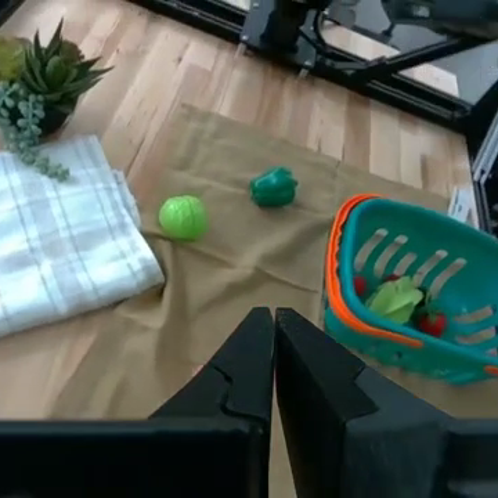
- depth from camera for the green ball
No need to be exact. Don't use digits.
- Forty-seven centimetres.
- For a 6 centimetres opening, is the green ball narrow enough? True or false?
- True.
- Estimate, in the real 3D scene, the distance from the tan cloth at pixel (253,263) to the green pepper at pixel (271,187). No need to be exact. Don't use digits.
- Ten centimetres.
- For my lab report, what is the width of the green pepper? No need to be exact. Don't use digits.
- Five centimetres.
